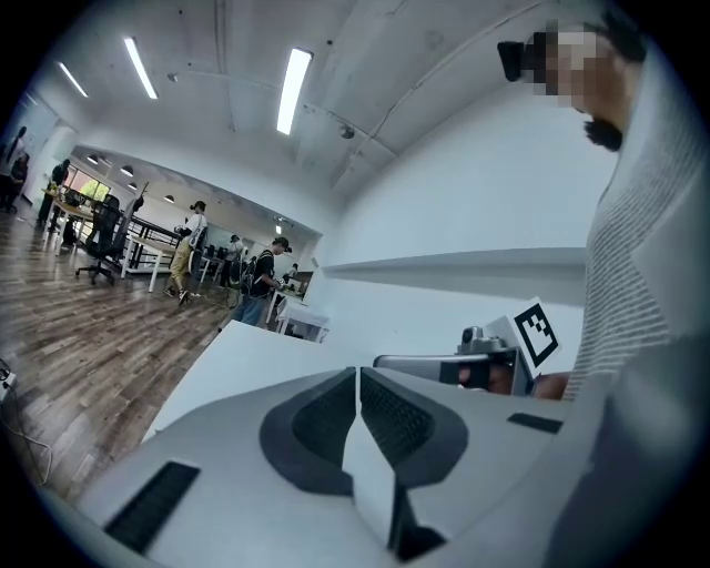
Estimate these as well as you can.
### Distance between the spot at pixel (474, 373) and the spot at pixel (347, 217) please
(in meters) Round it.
2.90m.

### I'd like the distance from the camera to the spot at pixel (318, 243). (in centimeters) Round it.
323cm.

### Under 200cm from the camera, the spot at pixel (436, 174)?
Yes.

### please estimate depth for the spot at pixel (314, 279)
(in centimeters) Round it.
328cm.

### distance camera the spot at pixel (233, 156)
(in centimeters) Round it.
228cm.

